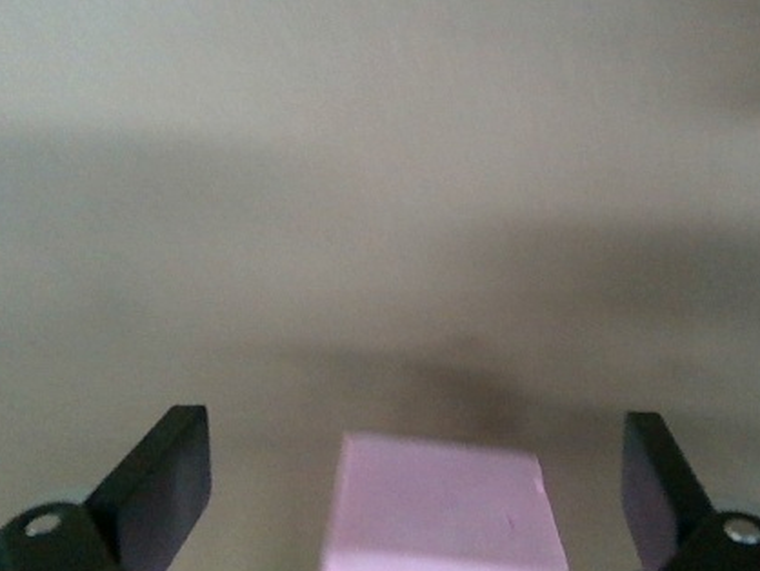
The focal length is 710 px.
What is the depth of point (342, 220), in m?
0.220
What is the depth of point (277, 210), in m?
0.219
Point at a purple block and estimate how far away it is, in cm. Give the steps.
Location: (442, 526)
Edges: (331, 521), (553, 521)
Size in pixels = 553 - 331 = 222 px
Physical size ≈ 5.3 cm
Distance from the camera = focal length × physical size / size in pixels = 710 × 5.3 / 222 = 17.0 cm
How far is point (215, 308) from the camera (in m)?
0.223
